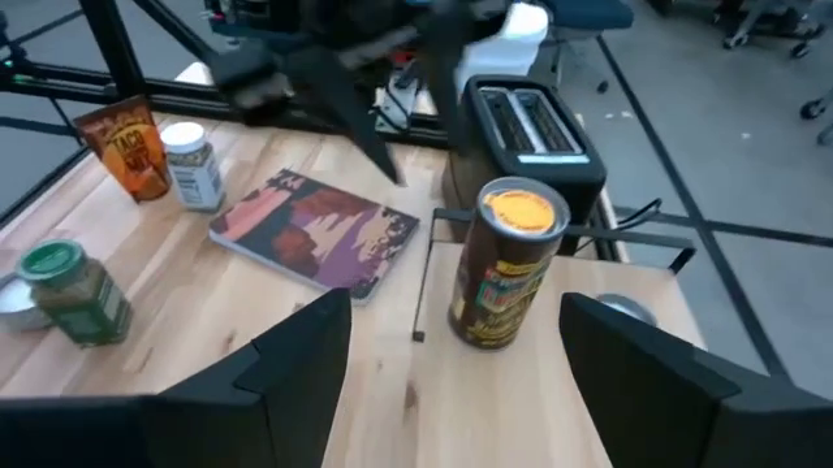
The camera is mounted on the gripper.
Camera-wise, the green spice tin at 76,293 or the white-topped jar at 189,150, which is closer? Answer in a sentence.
It's the green spice tin.
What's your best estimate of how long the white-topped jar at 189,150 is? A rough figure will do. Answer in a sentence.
I'd put the white-topped jar at 189,150 at 11cm.
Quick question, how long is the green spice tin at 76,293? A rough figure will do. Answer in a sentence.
It's about 11cm long.
